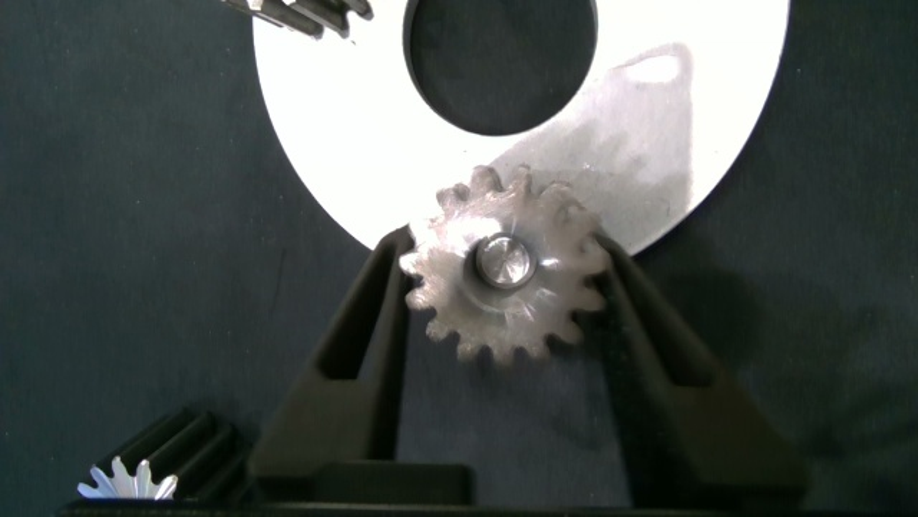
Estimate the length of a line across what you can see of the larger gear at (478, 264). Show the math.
Actual span ≈ 4.4 cm
Edge pixels: (400, 262), (604, 269)
Apparent span = √((604 − 400)² + (269 − 262)²) = 204 px
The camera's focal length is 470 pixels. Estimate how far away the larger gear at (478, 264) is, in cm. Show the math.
Distance = focal length × actual span ÷ apparent span = 470 × 4.4 ÷ 204 = 10.1 cm
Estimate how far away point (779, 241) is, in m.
0.129
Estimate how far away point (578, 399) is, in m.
0.149
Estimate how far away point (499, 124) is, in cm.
13.2
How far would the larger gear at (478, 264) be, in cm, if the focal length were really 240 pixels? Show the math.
Distance = focal length × actual span ÷ apparent span = 240 × 4.4 ÷ 204 = 5.2 cm
